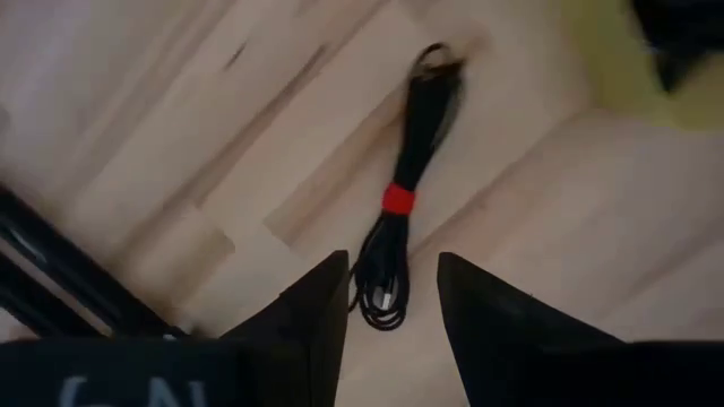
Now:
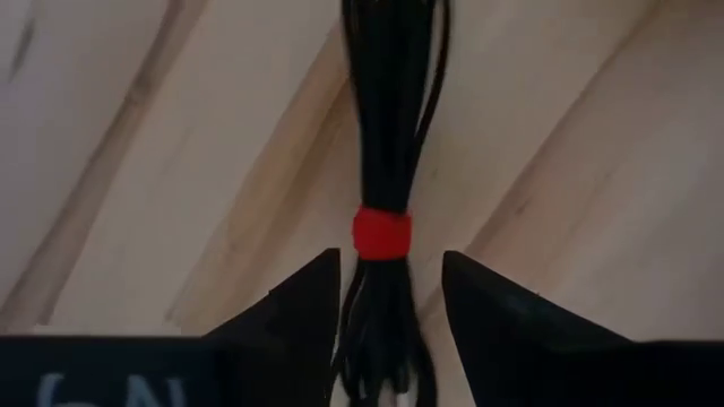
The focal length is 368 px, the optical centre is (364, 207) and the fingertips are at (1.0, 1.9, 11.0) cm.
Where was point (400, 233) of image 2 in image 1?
[408, 201]
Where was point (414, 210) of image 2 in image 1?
[419, 191]
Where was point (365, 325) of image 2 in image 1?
[377, 250]
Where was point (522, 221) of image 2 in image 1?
[484, 212]
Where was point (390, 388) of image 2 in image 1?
[381, 289]
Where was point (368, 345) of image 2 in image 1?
[375, 262]
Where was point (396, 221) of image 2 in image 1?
[407, 194]
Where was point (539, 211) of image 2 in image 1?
[493, 211]
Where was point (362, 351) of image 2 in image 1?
[371, 264]
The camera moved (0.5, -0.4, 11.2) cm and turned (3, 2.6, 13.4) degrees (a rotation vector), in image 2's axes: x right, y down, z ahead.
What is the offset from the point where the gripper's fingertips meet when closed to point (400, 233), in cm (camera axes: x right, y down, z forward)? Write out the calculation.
Same point in image 1: (408, 201)
Lens distortion: small, but the parallax is too slight for a reliable depth
Estimated depth ~ 13.5 cm
Right of the camera = (x - centre x) * depth / focal length = (400 - 364) * 13.5 / 368 = 1.3 cm
Down from the camera = (y - centre y) * depth / focal length = (233 - 207) * 13.5 / 368 = 1.0 cm
Offset = (right, down, depth) - fingertips = (1.3, 1.0, 13.5) - (1.0, 1.9, 11.0) = (0.3, -0.9, 2.5) cm
Between the fingers? no
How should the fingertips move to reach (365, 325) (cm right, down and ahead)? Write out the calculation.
Same point in image 1: (377, 250)
Lens distortion: small
Without the rotation = (377, 250) rotated by (-3, -2.6, -13.4) degrees = (372, 267)
Parallax in y = 267 - 325 = -58 px
Pixels from centre = 267 - 207 = 60 px
Depth = (focal length * move down - pixels from centre * move ahead) / parallax = (368 * (-0.4) - 60 * 11.2) / (-58) = (-147.2 - 672) / (-58) = -819.2 / (-58) = 14.1 cm
Right of the camera = (x - centre x) * depth / focal length = (365 - 364) * 14.1 / 368 = 0.0 cm
Down from the camera = (y - centre y) * depth / focal length = (325 - 207) * 14.1 / 368 = 4.5 cm
Offset = (right, down, depth) - fingertips = (0.0, 4.5, 14.1) - (1.0, 1.9, 11.0) = (-1.0, 2.6, 3.1) cm
Between the fingers? no
